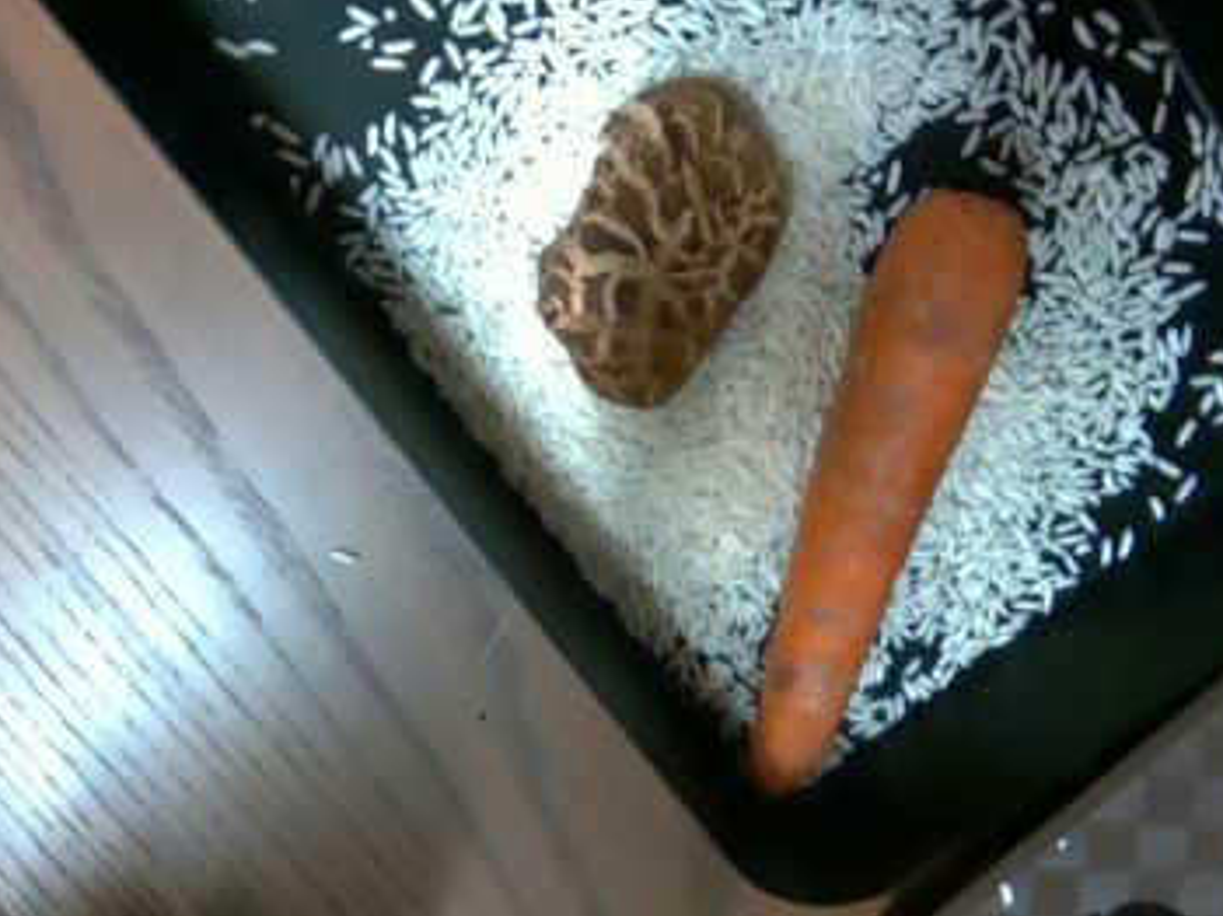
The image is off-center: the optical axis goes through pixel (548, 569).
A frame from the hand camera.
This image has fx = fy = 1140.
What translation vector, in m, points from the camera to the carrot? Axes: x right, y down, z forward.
(0.077, -0.058, 0.221)
